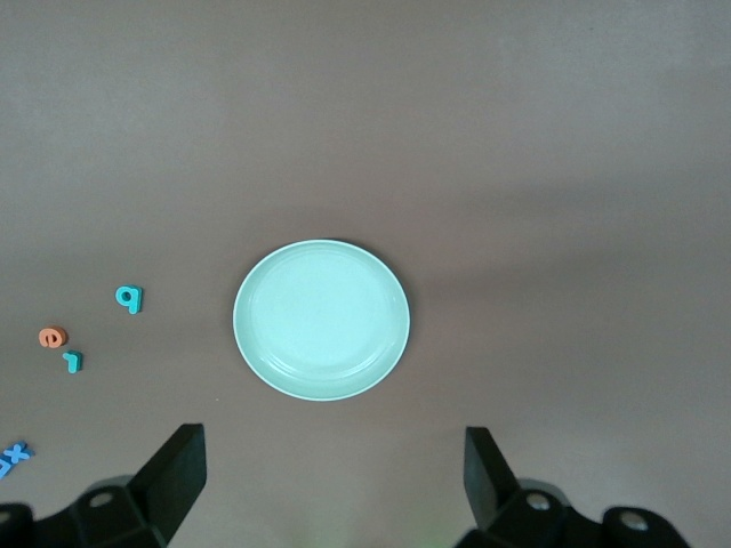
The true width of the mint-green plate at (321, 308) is 19.8 cm.
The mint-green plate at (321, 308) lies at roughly 51.7 cm from the camera.
